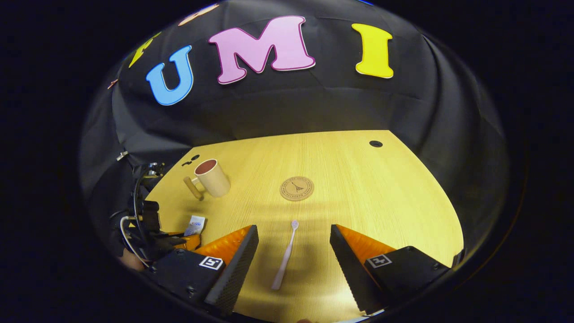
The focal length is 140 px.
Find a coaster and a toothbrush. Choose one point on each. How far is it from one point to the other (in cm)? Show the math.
Coaster: at (296, 188), depth ≈ 37.5 cm
Toothbrush: at (285, 255), depth ≈ 22.3 cm
Difference across the image ≈ 12.8 cm
Depth difference = 37.5 − 22.3 = 15.2 cm
Total distance = √(difference across the image² + depth difference²) = √(12.8² + 15.2²) = 19.9 cm
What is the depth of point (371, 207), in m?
0.28
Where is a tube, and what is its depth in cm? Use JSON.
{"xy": [195, 224], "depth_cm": 29.6}
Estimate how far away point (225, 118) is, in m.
0.57
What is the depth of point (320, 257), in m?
0.21
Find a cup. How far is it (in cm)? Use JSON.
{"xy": [213, 178], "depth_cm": 35.9}
